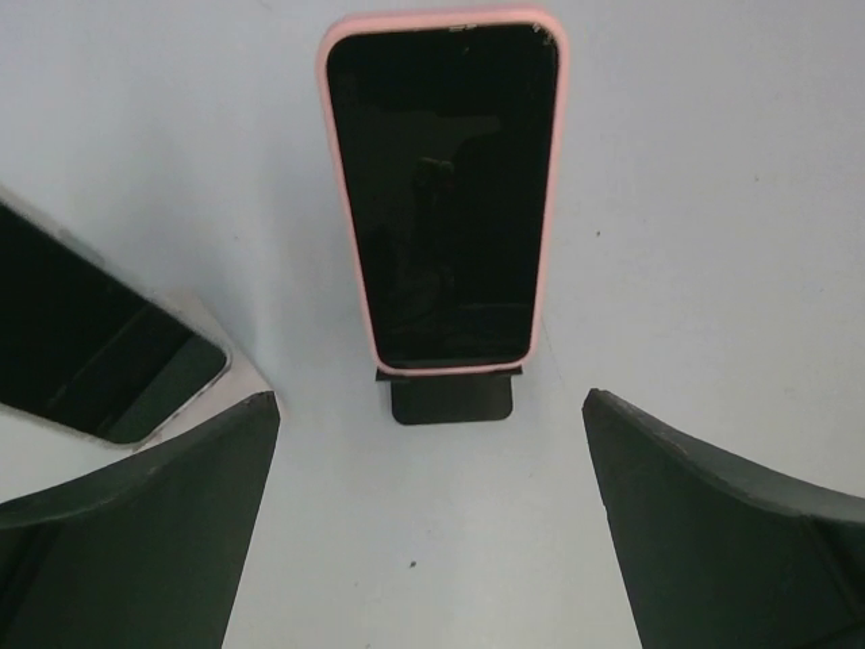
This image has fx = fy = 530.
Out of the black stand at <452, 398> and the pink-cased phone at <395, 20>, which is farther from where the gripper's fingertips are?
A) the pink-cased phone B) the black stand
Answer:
B
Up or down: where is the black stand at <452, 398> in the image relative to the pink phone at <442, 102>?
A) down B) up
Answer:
A
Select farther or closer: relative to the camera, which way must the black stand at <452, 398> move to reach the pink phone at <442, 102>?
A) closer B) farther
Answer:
A
